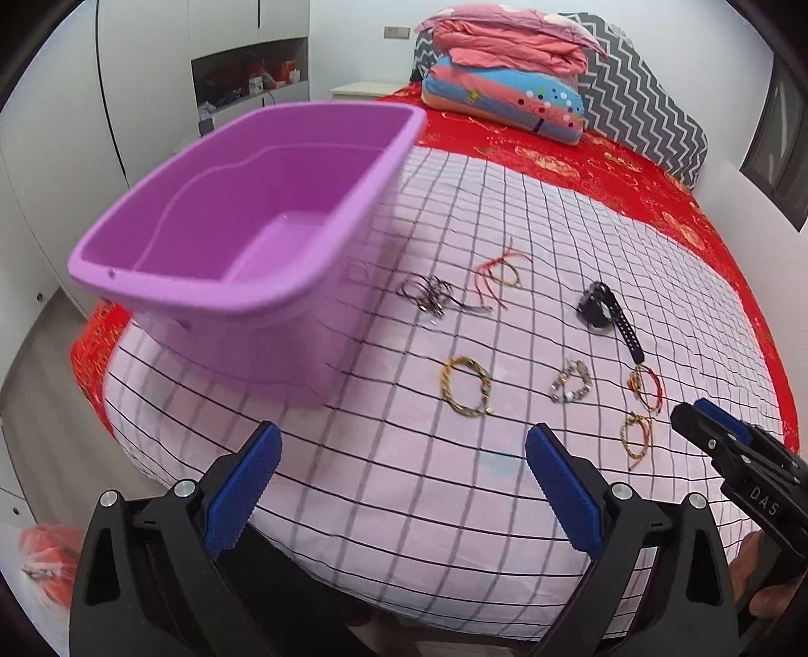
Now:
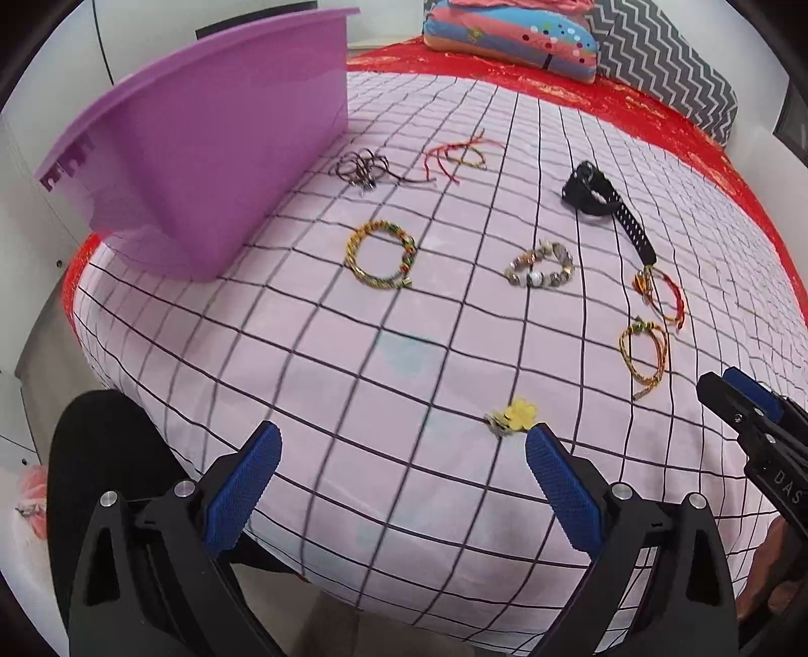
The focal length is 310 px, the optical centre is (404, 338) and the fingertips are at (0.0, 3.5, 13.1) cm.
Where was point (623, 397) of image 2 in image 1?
[623, 470]
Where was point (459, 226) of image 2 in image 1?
[514, 355]
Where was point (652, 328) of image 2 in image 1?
[641, 419]
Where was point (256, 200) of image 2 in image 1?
[344, 325]
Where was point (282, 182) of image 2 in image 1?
[358, 301]
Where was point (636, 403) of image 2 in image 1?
[631, 472]
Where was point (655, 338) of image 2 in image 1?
[642, 425]
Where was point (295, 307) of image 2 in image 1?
[414, 439]
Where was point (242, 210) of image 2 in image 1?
[336, 337]
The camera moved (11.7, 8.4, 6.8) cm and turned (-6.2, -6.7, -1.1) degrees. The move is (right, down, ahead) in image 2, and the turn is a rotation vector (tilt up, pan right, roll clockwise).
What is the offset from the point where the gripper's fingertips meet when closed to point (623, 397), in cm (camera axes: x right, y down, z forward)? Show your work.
Same point in image 1: (623, 470)
Lens distortion: too large to triangulate
Estimated depth: about 17.8 cm
Right of the camera: about 15.6 cm
Down from the camera: about 4.2 cm
Offset = (right, down, depth) - fingertips = (15.6, 4.2, 17.8) - (0.0, 3.5, 13.1) = (15.6, 0.7, 4.7) cm
Between the fingers? no
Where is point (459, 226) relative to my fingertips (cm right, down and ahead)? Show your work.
Same point in image 1: (514, 355)
Lens distortion: small
With the camera's turn undone = (514, 355) rotated by (6.2, 6.7, 1.1) degrees = (557, 324)
Parallax in x = 557 - 459 = 98 px
Pixels from centre = 557 - 404 = 153 px
Depth = (focal length * move right - pixels from centre * move ahead) / parallax = (310 * 11.7 - 153 * 6.8) / 98 = (3627 - 1040.4) / 98 = 2586.6 / 98 = 26.4 cm
Right of the camera: about 5.0 cm
Down from the camera: about -10.1 cm
Offset = (right, down, depth) - fingertips = (5.0, -10.1, 26.4) - (0.0, 3.5, 13.1) = (5.0, -13.6, 13.3) cm
Between the fingers? no
